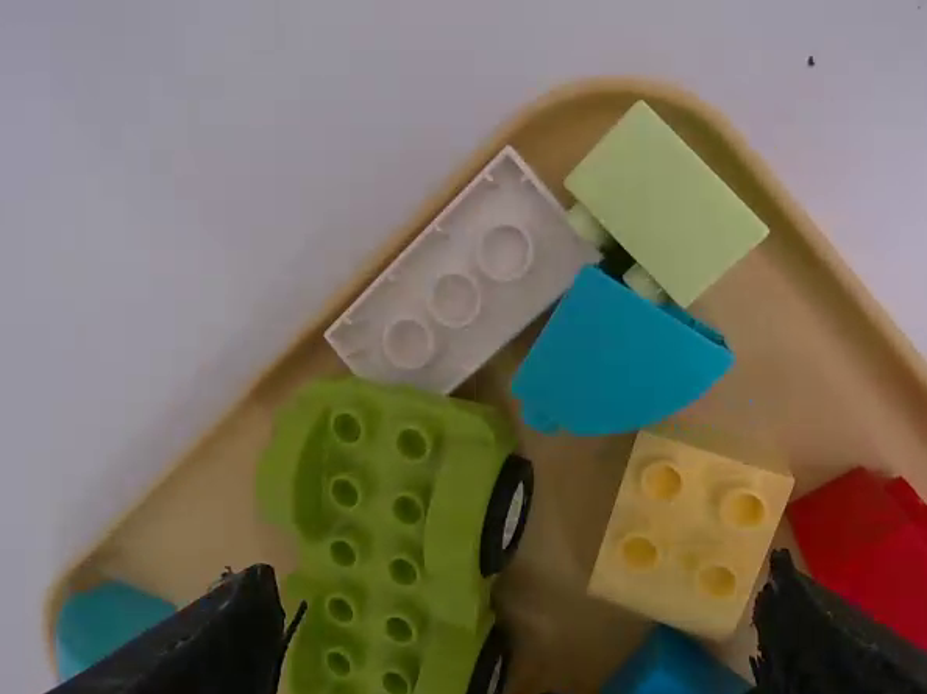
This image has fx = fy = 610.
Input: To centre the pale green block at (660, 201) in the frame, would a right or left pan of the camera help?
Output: right
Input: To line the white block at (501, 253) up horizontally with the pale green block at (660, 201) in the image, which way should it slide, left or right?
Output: right
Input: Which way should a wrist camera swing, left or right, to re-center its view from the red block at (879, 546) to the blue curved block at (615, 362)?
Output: left
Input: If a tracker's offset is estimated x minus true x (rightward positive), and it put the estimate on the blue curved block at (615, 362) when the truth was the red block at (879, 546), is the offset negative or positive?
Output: negative
